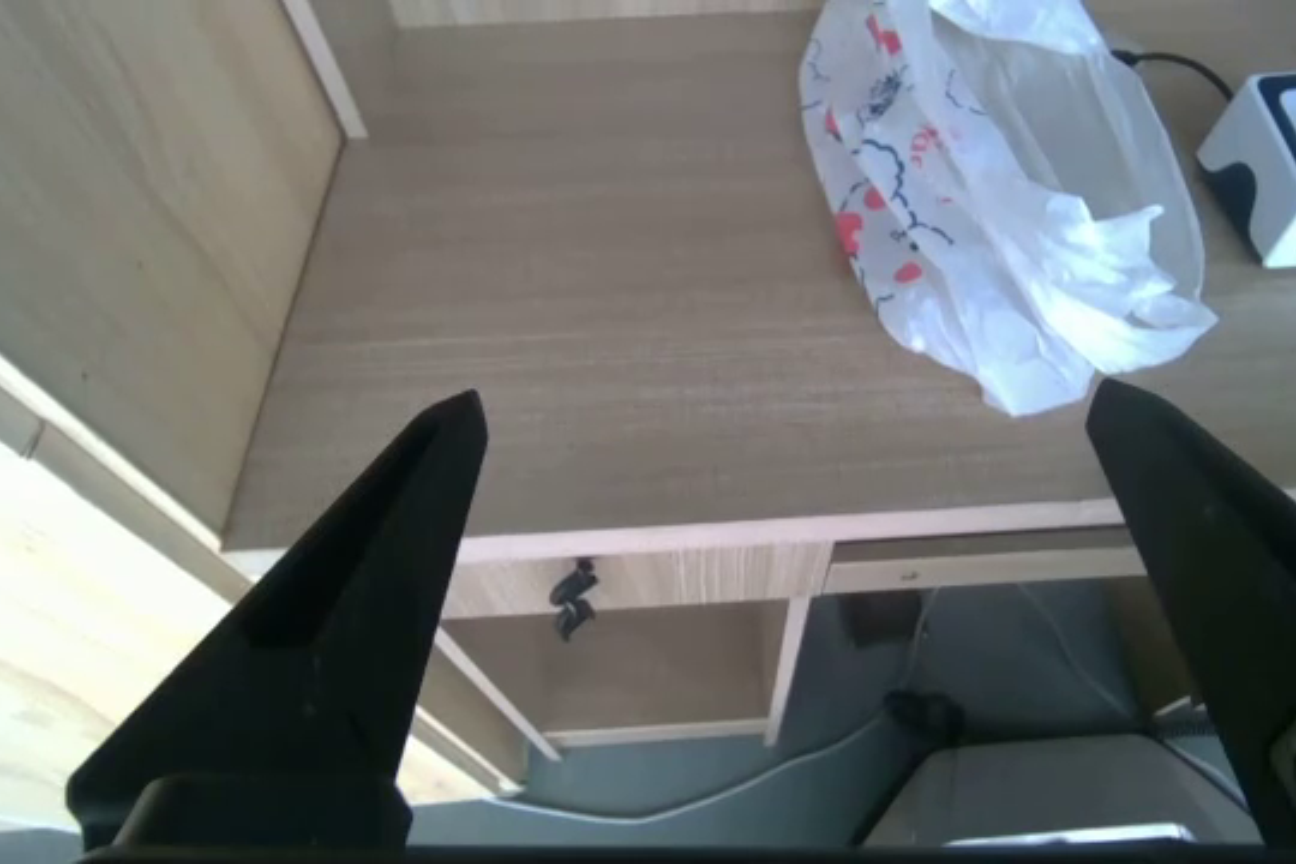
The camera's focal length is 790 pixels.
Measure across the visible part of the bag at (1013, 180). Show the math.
Actual size ≈ 21.8 cm
Edges: (841, 237), (1165, 131)
Size in the image = √((1165 − 841)² + (237 − 131)²) = 341 px
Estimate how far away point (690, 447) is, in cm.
41.6
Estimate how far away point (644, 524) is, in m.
0.39
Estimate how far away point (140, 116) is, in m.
0.34
